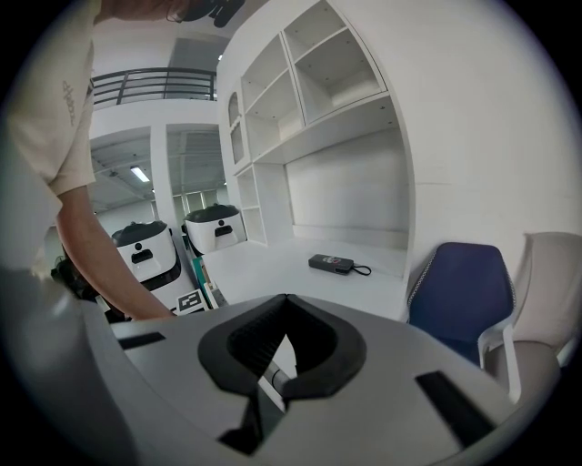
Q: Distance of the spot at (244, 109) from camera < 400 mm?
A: No.
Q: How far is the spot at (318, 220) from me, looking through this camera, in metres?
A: 0.791 m.
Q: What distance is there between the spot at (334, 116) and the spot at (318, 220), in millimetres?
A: 543 mm.
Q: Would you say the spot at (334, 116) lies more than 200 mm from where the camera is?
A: Yes.
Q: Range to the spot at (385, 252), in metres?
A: 0.485 m.
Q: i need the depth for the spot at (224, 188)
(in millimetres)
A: 6180 mm.
